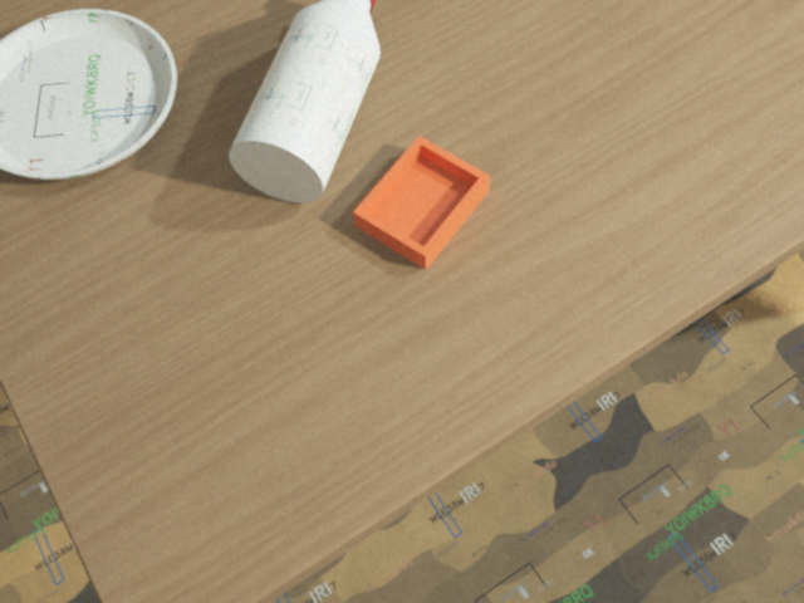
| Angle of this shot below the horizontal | 64° |
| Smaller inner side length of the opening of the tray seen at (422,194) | 49 mm |
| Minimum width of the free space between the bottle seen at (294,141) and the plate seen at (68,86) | 71 mm |
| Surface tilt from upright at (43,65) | 90° |
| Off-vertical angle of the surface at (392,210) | 90° |
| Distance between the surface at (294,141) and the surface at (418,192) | 98 mm |
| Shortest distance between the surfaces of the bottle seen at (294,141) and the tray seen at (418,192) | 25 mm |
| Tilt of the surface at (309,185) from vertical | 0° |
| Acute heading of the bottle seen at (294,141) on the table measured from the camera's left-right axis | 73° |
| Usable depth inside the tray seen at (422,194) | 13 mm |
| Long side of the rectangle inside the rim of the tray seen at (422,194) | 66 mm |
